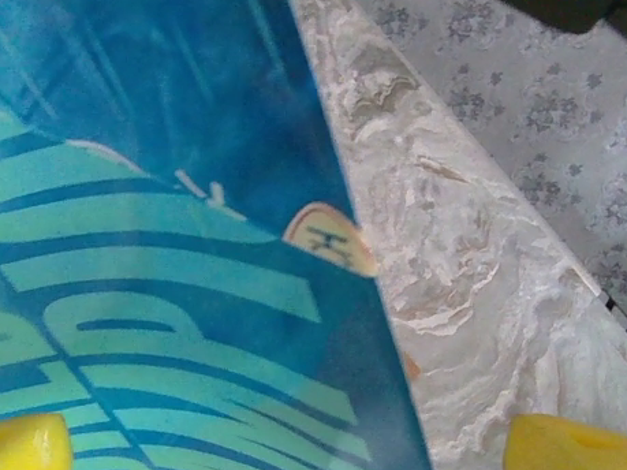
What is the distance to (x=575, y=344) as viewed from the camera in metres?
0.45

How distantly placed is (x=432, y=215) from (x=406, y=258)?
53 millimetres

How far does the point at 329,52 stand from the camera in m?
0.46

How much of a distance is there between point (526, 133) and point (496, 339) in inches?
9.02

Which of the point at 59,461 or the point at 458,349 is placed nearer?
the point at 59,461

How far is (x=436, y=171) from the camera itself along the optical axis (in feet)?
1.51

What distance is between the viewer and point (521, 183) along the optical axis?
572 mm

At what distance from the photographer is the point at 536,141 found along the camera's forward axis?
538 millimetres

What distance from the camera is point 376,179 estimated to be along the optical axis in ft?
1.40

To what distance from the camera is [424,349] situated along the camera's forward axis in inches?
15.06

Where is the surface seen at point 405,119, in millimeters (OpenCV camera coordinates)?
(78, -100, 470)

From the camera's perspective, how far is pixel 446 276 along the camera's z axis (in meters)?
0.42

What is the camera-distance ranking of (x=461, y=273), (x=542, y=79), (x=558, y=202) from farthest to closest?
(x=558, y=202) > (x=542, y=79) > (x=461, y=273)

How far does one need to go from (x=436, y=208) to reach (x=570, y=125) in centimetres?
17.2

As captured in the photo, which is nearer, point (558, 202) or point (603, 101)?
point (603, 101)

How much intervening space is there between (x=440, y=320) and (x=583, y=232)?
24.6cm

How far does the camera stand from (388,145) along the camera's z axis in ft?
1.47

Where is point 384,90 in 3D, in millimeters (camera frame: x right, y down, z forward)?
(61, -125, 473)

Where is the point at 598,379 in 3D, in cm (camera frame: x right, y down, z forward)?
(23.3, 11.8, 44.8)

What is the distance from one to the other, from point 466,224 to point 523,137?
0.497 feet

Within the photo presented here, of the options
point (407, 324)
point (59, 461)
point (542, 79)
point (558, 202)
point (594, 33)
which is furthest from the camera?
point (558, 202)

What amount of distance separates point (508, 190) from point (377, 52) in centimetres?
17.1

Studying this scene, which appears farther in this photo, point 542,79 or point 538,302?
point 542,79
